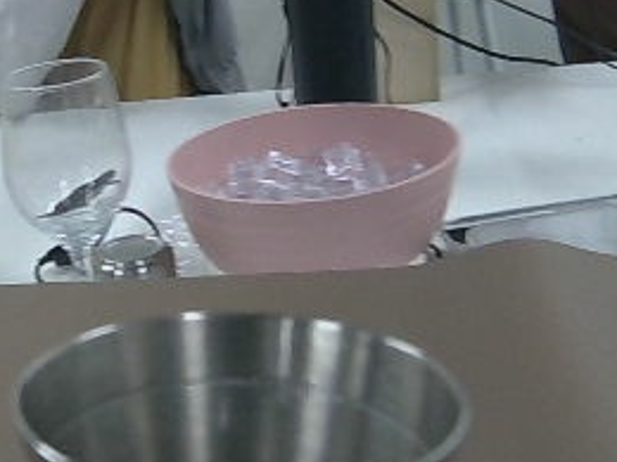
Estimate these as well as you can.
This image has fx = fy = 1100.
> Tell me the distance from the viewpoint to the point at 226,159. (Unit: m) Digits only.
0.795
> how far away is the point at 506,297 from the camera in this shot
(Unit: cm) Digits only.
51.6
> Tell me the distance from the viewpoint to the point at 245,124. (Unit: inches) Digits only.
32.5
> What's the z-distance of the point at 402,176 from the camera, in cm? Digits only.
78.3
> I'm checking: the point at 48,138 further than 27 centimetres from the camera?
yes
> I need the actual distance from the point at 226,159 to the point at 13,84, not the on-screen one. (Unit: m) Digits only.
0.209
